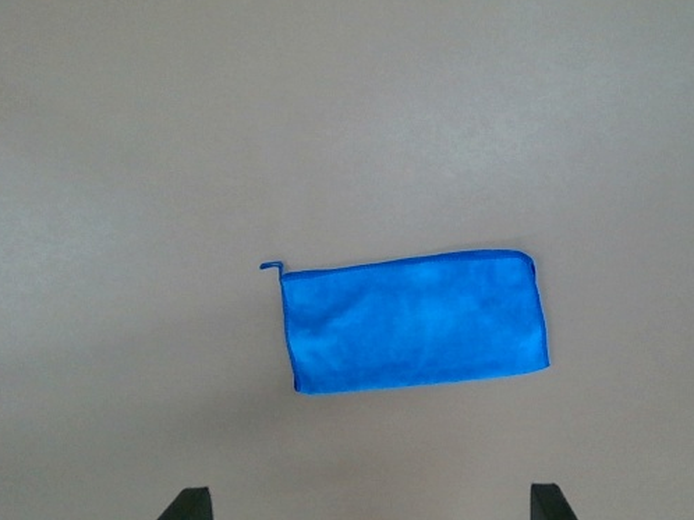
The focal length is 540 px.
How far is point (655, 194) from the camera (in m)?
0.598
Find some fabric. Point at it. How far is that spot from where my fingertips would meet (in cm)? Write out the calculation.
Where the fingertips would meet: pixel (372, 495), depth ≈ 16.4 cm
Fabric: pixel (452, 317), depth ≈ 62.5 cm
Ahead = object depth - fingertip depth = 62.5 - 16.4 = 46.1 cm
Right of the fingertips ≈ 6.2 cm
Down from the fingertips ≈ -3.9 cm
Total distance = √(ahead² + right² + down²) = √(46.1² + 6.2² + (-3.9)²) = 46.7 cm
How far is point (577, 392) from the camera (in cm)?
63.9
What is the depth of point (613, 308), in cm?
62.1
